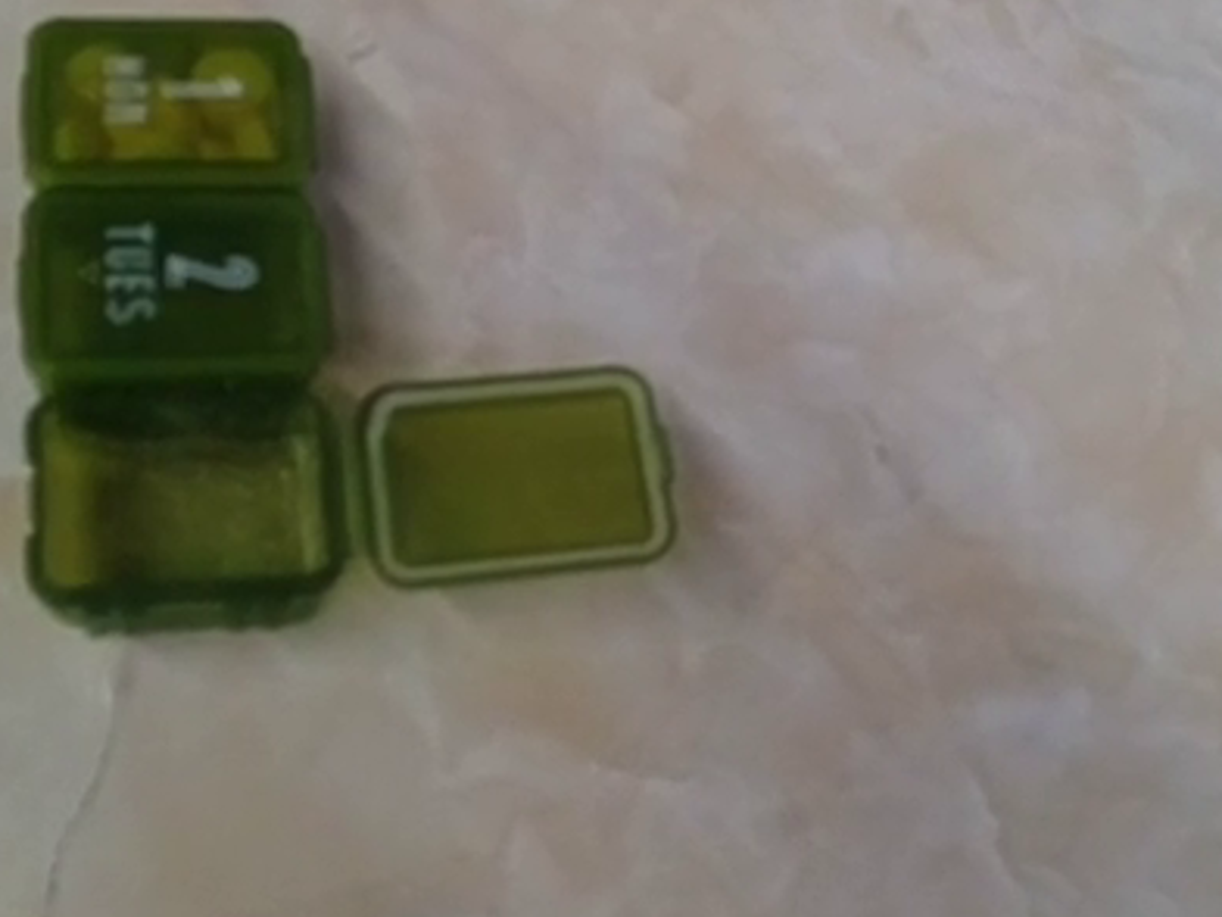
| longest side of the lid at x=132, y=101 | 41 millimetres. |
